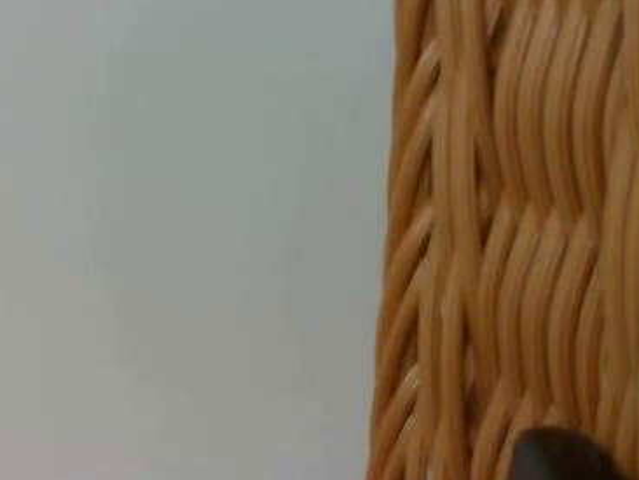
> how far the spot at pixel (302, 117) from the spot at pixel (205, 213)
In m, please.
Close to 0.039 m.
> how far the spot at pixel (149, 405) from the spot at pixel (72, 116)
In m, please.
Close to 0.072 m.
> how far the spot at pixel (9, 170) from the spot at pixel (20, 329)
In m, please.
Close to 0.037 m.
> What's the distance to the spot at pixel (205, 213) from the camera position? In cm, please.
The spot at pixel (205, 213) sits about 26.9 cm away.
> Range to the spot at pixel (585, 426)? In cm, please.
The spot at pixel (585, 426) sits about 11.6 cm away.
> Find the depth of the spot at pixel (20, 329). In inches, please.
9.5 in.
